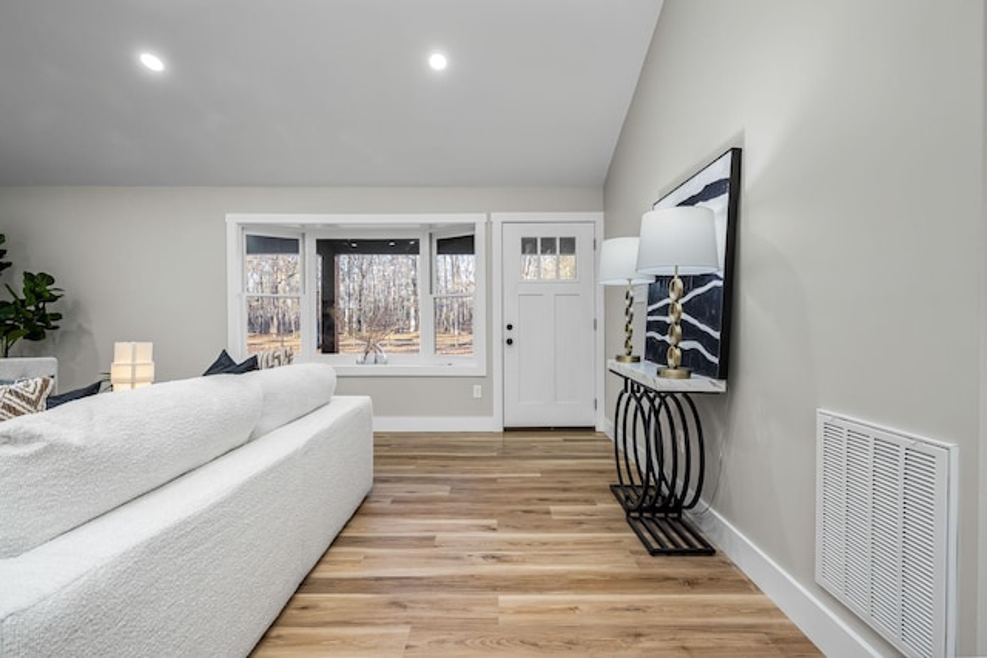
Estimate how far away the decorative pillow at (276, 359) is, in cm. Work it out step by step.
Edge pixels: (258, 361), (295, 355)
Actual size ≈ 19.1 cm
Apparent size = √((295 - 258)² + (361 - 355)²) = 37 px
Focal length ≈ 480 px
Distance = focal length · actual size / apparent size = 480 · 19.1 / 37 = 247.8 cm
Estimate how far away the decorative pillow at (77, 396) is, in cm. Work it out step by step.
Edge pixels: (45, 403), (101, 386)
Actual size ≈ 15.2 cm
Apparent size = √((101 - 45)² + (403 - 386)²) = 59 px
Distance = focal length · actual size / apparent size = 480 · 15.2 / 59 = 123.7 cm
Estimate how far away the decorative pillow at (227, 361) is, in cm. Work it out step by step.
Edge pixels: (204, 372), (259, 368)
Actual size ≈ 20.7 cm
Apparent size = √((259 - 204)² + (372 - 368)²) = 55 px
Distance = focal length · actual size / apparent size = 480 · 20.7 / 55 = 180.7 cm
